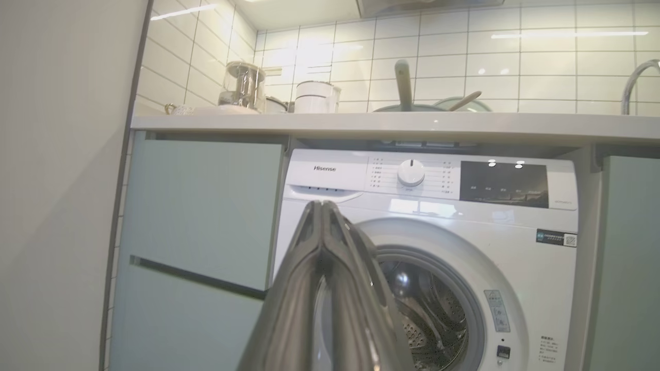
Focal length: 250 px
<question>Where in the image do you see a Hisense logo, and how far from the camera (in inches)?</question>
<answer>(325, 168), 22.9 inches</answer>
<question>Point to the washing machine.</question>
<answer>(515, 242)</answer>
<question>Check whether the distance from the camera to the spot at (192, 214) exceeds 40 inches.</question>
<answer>no</answer>
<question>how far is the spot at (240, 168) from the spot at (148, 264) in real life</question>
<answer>17.3 inches</answer>
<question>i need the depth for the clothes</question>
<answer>not visible</answer>
